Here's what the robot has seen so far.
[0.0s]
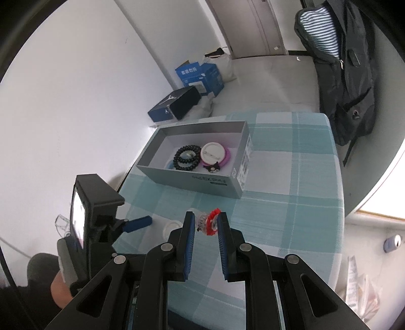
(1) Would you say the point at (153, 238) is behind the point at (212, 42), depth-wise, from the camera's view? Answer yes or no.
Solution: No.
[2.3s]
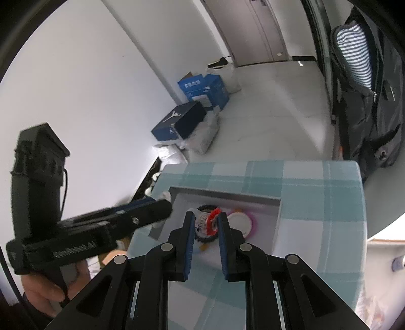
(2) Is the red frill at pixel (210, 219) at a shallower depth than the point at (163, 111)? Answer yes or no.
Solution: Yes.
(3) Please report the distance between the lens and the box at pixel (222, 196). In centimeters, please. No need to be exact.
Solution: 22
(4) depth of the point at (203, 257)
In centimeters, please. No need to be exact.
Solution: 23
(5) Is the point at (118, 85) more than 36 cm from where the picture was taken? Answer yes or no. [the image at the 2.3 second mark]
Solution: Yes.
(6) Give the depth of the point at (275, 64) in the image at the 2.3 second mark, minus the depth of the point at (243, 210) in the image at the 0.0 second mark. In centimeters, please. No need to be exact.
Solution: 130
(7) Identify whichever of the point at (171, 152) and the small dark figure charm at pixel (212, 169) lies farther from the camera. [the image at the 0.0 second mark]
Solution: point at (171, 152)
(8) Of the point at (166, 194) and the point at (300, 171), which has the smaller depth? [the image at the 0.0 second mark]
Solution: point at (300, 171)
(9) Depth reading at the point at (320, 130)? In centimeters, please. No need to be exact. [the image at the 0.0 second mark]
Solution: 22
